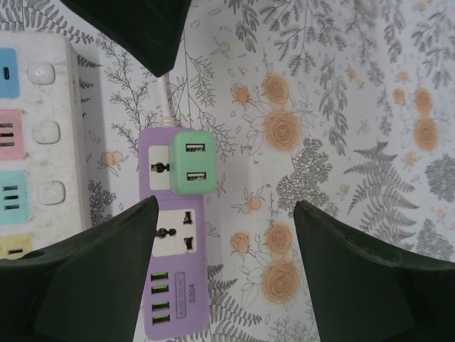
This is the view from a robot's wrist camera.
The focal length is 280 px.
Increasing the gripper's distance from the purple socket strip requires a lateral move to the right.
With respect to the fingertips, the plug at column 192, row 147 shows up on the left side of the frame.
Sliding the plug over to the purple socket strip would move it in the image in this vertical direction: down.
